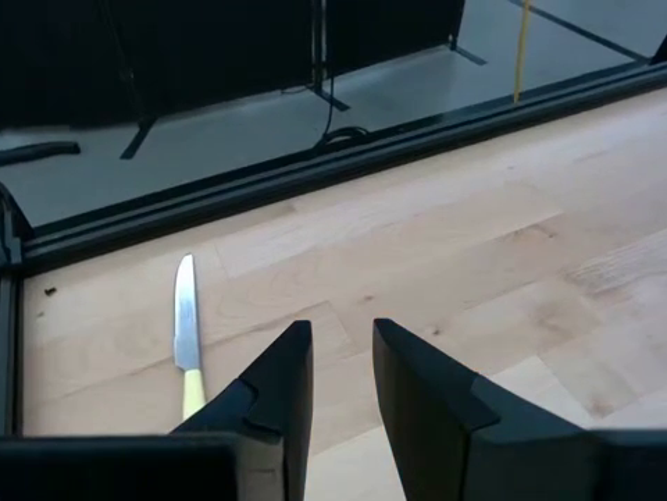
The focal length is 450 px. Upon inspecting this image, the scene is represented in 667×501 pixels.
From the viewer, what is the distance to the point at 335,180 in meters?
0.407

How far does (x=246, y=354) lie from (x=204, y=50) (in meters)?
2.017

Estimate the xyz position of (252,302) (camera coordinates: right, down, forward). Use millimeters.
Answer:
(-59, 37, 319)

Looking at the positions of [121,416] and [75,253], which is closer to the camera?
[121,416]

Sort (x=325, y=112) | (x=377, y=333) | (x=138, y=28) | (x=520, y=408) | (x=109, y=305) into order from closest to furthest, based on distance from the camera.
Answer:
1. (x=520, y=408)
2. (x=377, y=333)
3. (x=109, y=305)
4. (x=138, y=28)
5. (x=325, y=112)

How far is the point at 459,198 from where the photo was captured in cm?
39.9

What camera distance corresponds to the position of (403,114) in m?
2.120

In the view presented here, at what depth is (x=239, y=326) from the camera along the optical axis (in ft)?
1.001

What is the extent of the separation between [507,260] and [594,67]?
2610 mm

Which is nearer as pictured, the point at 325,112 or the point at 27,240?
the point at 27,240

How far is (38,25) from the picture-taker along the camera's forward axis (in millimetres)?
1706

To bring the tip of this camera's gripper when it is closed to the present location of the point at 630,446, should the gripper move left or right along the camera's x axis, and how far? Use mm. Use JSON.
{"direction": "right", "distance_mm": 22}

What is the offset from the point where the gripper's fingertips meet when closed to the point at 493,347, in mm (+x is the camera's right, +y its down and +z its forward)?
(103, 42, 191)

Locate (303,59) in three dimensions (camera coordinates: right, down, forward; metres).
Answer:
(-0.149, -0.930, 2.191)

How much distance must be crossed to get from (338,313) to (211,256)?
0.365 feet

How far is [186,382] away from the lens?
27.3 cm

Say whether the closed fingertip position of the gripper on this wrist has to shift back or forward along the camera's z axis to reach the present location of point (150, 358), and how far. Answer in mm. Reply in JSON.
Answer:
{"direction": "forward", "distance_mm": 176}

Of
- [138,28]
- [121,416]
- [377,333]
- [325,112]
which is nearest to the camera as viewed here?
[377,333]

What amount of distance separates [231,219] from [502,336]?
22.6 centimetres

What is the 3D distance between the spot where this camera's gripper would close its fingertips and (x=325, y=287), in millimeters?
221

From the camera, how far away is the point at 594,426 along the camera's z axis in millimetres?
267

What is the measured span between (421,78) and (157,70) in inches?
51.49

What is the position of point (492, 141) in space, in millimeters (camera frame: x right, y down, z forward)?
(155, -107, 458)

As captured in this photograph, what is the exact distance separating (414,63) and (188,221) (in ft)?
7.878

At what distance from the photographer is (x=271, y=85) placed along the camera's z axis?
222.0 cm

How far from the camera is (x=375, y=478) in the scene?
9.56 inches
